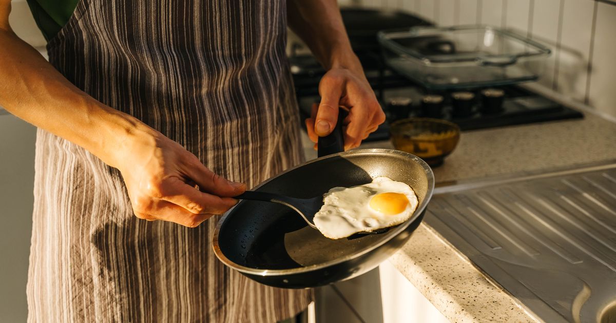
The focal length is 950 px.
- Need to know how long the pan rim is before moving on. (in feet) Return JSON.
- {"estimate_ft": 0.8}
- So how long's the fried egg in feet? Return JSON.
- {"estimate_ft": 0.4}
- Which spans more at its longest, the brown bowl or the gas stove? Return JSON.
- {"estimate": "gas stove"}
